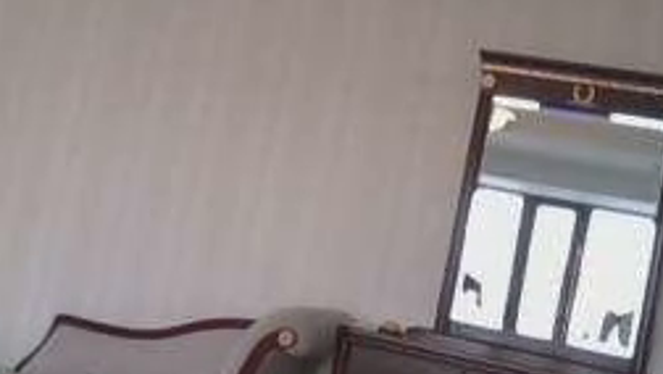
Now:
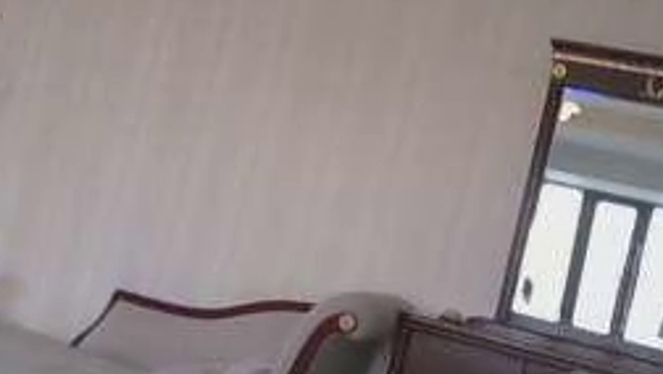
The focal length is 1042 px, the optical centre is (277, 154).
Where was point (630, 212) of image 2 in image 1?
[569, 214]
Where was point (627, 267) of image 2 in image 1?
[567, 270]
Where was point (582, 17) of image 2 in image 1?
[509, 28]
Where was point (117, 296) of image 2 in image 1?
[58, 320]
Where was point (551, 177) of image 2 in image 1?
[489, 184]
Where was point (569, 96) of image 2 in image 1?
[500, 105]
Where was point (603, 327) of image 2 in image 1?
[545, 333]
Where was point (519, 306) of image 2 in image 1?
[459, 315]
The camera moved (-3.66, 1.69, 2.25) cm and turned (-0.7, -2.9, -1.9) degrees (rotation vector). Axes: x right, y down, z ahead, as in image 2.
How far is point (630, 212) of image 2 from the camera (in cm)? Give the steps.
Match in image 1: (569, 214)
Lens distortion: small
With the camera's turn undone = (569, 214) rotated by (0.7, 2.9, 1.9) degrees = (625, 213)
Parallax in x = 625 - 630 = -5 px, too small to triangulate
Depth ≈ 350.1 cm
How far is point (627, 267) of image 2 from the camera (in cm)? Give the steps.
Match in image 1: (567, 270)
Lens distortion: small
With the camera's turn undone = (567, 270) rotated by (0.7, 2.9, 1.9) degrees = (620, 269)
Parallax in x = 620 - 627 = -7 px, too small to triangulate
Depth ≈ 348.0 cm
